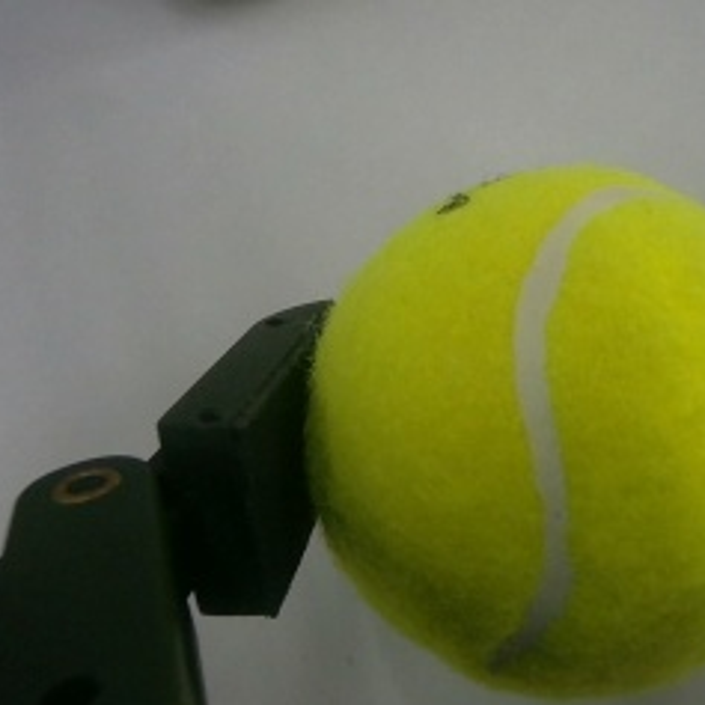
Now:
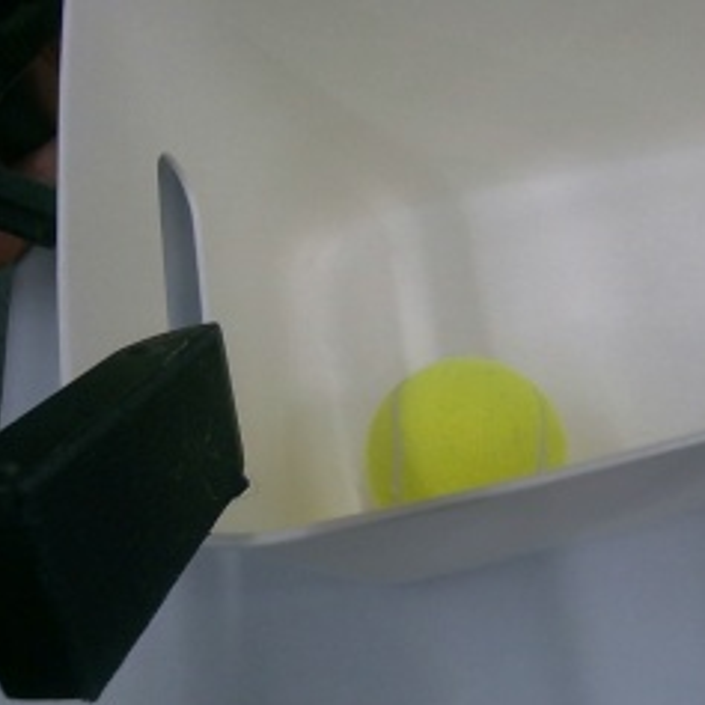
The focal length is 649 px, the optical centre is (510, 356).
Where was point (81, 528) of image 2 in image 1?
on the gripper
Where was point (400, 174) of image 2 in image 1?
out of view
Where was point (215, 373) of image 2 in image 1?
on the gripper
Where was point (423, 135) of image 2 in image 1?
out of view
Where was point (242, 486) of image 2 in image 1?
on the gripper
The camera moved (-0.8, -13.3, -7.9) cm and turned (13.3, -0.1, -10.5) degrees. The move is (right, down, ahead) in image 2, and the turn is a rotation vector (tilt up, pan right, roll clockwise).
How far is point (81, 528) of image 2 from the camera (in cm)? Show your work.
Match in image 1: it moves with the camera, so can't triangulate
Depth by eye ≈ 6.0 cm
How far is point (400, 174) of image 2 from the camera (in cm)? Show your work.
Match in image 1: out of view, so can't triangulate
Depth by eye ≈ 28.9 cm
